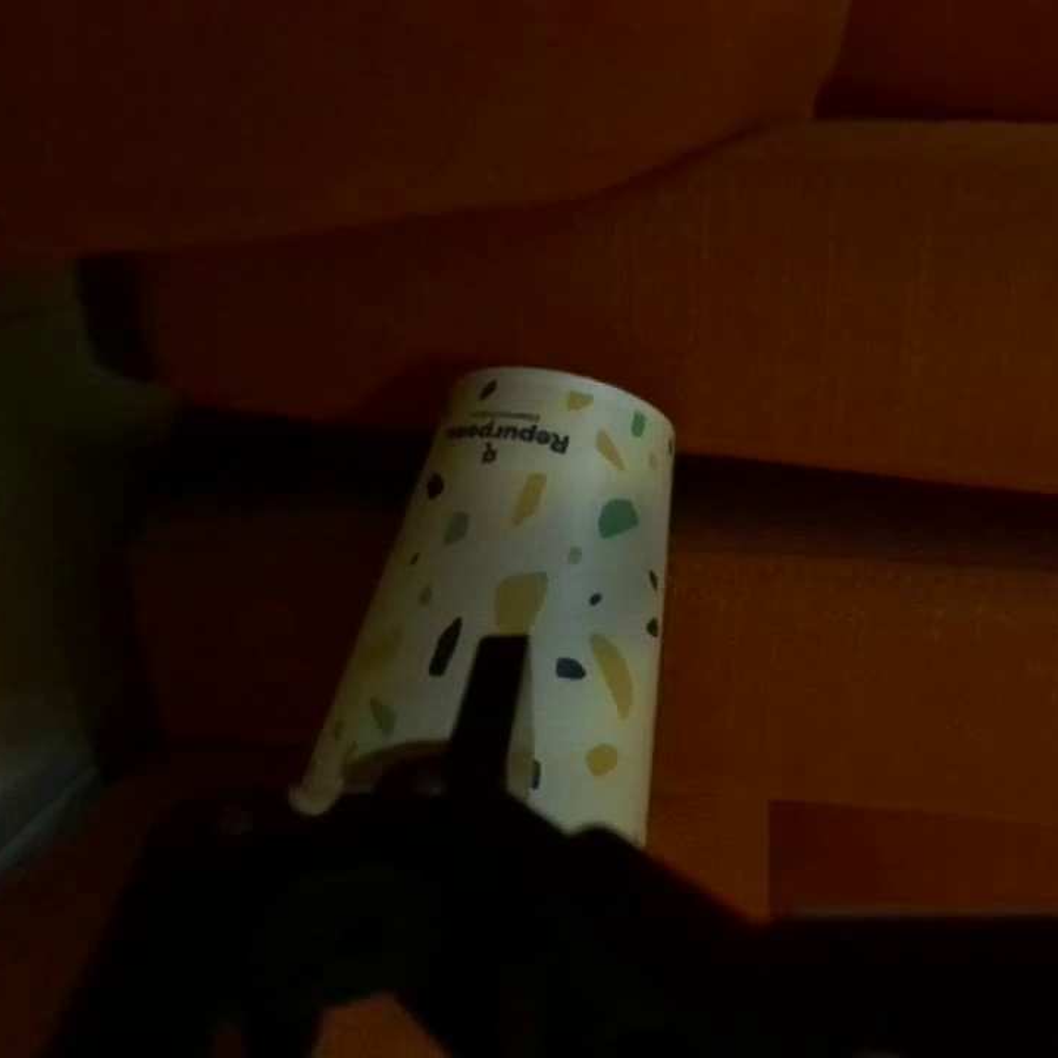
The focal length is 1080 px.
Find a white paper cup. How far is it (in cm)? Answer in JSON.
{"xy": [529, 556], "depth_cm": 24.0}
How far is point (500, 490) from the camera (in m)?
0.248
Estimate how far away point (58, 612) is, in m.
0.374
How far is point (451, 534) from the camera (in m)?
0.246
